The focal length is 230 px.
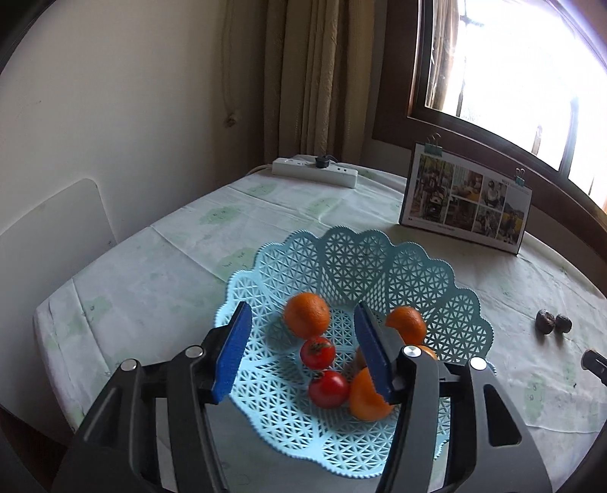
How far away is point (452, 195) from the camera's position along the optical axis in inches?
13.00

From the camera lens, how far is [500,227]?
32.4cm

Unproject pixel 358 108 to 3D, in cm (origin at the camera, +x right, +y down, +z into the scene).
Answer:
(18.8, -46.0, 64.8)

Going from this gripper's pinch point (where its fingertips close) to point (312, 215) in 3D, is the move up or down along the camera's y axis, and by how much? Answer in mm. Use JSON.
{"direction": "up", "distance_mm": 86}

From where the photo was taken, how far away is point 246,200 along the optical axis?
15.36 inches

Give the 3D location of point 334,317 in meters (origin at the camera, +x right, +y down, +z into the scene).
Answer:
(0.031, 0.065, 0.210)

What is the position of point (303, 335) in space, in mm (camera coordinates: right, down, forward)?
(2, 67, 170)

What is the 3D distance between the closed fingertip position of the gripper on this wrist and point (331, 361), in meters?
0.056

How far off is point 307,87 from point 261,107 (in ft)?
0.664

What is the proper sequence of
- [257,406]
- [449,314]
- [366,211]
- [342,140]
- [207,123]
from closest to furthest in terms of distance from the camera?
[257,406] → [449,314] → [366,211] → [207,123] → [342,140]

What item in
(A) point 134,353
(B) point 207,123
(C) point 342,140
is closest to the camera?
(A) point 134,353

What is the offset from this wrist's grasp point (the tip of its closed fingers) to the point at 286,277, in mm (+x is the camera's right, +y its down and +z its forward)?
(-13, -9, 83)

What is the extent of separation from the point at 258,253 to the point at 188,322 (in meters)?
0.095

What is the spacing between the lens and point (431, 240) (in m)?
0.338

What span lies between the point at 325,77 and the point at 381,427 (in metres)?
0.784

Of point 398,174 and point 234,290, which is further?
point 398,174

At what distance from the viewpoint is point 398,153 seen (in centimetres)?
74.5

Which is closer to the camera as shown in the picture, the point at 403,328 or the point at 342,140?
the point at 403,328

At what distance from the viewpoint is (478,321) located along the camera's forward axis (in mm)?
149

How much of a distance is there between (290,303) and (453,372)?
13.3 centimetres

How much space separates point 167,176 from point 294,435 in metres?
0.682

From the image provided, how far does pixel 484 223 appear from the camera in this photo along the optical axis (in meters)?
0.330

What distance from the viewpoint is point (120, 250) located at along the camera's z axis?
10.21 inches

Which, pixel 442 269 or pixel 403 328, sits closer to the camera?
pixel 403 328

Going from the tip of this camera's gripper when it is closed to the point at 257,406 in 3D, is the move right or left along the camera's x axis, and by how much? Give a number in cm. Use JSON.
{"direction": "left", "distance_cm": 2.5}

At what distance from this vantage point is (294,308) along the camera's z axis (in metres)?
0.175

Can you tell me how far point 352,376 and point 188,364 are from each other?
138 millimetres
